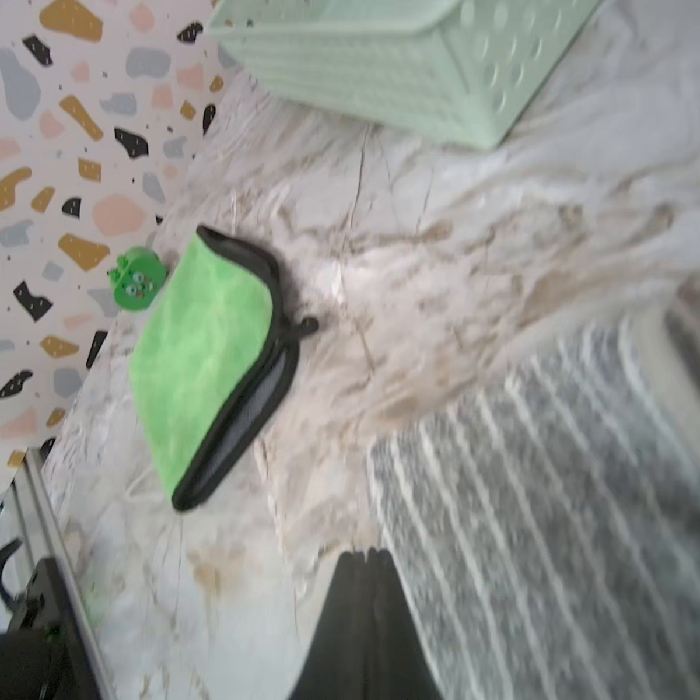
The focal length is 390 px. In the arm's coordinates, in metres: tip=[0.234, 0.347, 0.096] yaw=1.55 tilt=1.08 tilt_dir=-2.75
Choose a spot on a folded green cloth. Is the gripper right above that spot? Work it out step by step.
Folded green cloth: at (204, 364)
Spot straight below the gripper: (474, 571)
Gap right in the picture ≈ -0.191 m
Gap up in the picture ≈ 0.123 m
Picture right, in the arm's axes = (cos(yaw), sin(yaw)) = (cos(1.55), sin(1.55)) = (0.021, 1.000)
Picture up, in the arm's axes = (-sin(yaw), cos(yaw)) = (-1.000, 0.021)
Move = gap right × picture right + gap up × picture up = -0.191 × (0.021, 1.000) + 0.123 × (-1.000, 0.021) = (-0.127, -0.188) m
Target = tip + move = (0.234, 0.347) + (-0.127, -0.188) = (0.107, 0.159) m
Distance to move = √((-0.127)² + (-0.188)²) = 0.227 m
Lined up (within 0.02 m)? 0.227 ≥ 0.02, so no
